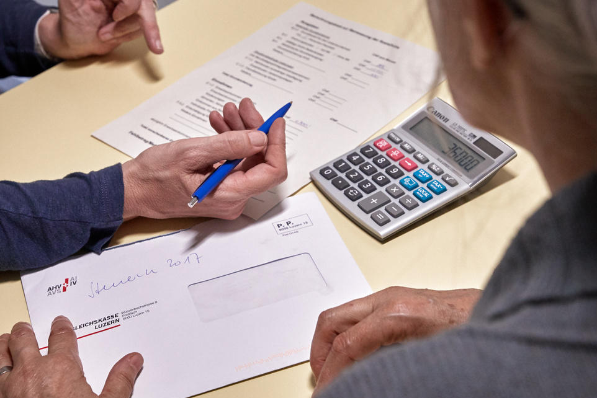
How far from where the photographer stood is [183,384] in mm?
535

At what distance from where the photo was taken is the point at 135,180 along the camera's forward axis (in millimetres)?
668

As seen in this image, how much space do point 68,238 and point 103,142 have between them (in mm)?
194

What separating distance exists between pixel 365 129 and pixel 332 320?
310 mm

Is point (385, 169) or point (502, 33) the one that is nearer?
point (502, 33)

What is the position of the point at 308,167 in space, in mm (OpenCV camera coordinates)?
(12, -38, 723)

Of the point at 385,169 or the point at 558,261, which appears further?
the point at 385,169

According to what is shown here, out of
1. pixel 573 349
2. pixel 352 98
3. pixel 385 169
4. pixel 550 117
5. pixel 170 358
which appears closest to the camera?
pixel 573 349

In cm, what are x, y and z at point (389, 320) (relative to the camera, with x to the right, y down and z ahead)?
(8, 10, 51)

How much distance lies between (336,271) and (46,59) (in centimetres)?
66

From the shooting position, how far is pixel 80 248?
65 cm

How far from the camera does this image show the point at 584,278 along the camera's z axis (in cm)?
29

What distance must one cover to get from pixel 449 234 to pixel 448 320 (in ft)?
0.46

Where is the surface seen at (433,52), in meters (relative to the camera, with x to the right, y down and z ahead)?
(0.19, -0.21, 0.86)

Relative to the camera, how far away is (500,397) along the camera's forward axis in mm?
283

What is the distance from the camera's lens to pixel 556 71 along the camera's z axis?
0.29 m

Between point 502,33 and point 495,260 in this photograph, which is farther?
point 495,260

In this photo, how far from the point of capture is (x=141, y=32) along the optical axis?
96cm

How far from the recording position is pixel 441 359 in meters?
0.29

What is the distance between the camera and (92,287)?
0.61 meters

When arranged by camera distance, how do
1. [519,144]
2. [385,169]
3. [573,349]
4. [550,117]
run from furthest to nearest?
[385,169] > [519,144] > [550,117] > [573,349]

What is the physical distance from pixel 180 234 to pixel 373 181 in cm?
22

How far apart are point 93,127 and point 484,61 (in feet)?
2.00
